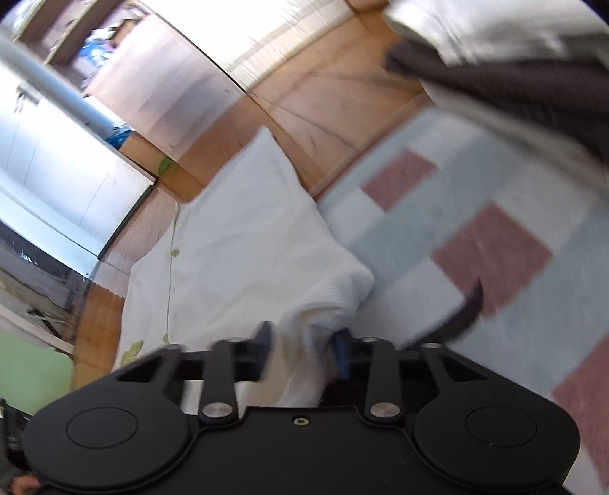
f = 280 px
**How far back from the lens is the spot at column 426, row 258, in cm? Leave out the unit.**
19.6

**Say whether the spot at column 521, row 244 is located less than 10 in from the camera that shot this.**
yep

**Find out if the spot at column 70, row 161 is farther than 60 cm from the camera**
yep

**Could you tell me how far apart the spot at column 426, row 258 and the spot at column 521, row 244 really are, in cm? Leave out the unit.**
7.3

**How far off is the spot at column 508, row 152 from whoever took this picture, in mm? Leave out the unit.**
182

